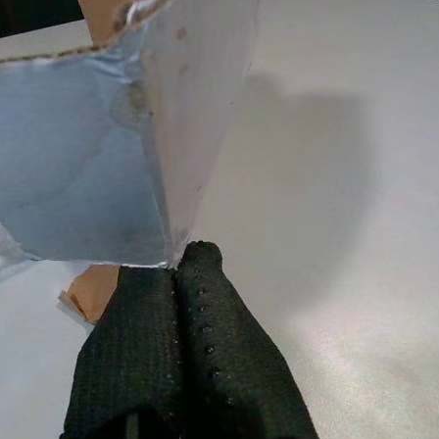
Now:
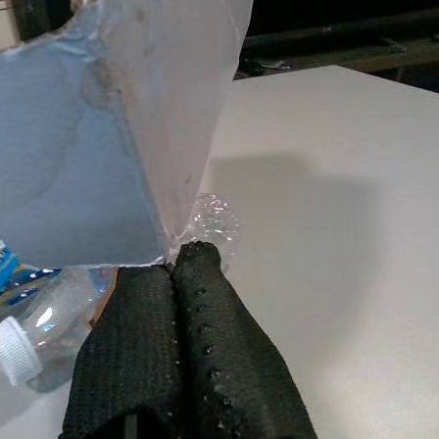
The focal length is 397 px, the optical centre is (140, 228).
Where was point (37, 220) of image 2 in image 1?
moved
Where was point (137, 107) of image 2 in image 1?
moved
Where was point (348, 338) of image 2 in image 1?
[264, 211]
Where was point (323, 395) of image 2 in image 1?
[233, 262]
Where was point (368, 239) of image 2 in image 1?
[298, 122]
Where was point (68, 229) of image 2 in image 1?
moved
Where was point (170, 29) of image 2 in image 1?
moved
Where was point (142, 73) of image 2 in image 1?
moved
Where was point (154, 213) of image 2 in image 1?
moved
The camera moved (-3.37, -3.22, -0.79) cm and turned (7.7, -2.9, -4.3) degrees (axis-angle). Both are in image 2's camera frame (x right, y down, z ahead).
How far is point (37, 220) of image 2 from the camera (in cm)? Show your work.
Same point in image 1: it moved, so can't triangulate
Depth ≈ 7.0 cm
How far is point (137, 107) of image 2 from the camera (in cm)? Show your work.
Same point in image 1: it moved, so can't triangulate
Depth ≈ 6.0 cm
